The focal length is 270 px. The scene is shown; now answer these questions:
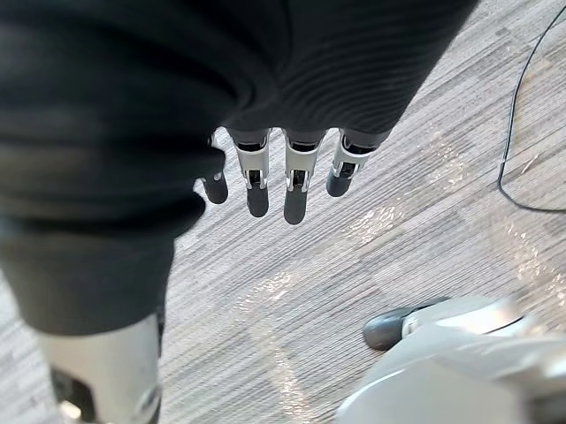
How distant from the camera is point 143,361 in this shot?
6.7 centimetres

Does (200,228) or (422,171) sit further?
(200,228)

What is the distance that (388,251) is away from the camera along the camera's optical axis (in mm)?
545

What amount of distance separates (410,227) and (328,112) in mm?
541

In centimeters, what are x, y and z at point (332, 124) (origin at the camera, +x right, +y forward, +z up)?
(1.6, 7.4, 2.7)

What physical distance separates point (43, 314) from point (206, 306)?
649 millimetres

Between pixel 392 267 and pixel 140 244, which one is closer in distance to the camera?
pixel 140 244

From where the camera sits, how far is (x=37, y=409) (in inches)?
32.44

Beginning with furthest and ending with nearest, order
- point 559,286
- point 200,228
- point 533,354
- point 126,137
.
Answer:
1. point 200,228
2. point 559,286
3. point 533,354
4. point 126,137

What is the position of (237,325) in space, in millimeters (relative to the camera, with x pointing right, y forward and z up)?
(-90, 622, -238)

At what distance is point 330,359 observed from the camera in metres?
0.541

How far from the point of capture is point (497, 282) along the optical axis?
1.552 ft

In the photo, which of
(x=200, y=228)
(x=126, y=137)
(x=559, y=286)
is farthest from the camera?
(x=200, y=228)

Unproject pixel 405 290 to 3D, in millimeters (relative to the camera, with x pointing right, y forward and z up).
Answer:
(252, 520, -130)

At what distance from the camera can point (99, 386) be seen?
2.40 inches

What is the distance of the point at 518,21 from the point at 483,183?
377 millimetres

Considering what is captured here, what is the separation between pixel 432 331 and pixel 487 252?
30.7 cm

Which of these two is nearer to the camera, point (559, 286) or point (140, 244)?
point (140, 244)

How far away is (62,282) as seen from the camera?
5.0 centimetres

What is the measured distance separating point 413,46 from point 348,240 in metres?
0.545

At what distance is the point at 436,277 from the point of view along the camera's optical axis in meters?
0.508

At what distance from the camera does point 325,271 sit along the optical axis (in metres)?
0.576

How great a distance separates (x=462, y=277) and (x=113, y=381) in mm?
581
